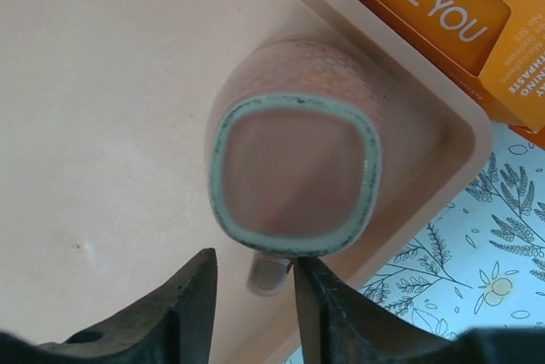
**Is the gripper to the left of the orange toothpaste box at pixel (x=475, y=15) in the image?
(a) Yes
(b) No**
(a)

**How far forward along the gripper's axis does the orange toothpaste box at pixel (x=475, y=15) sit relative to the gripper's fingertips?
(a) 4.9 cm
(b) 7.8 cm**
(b)

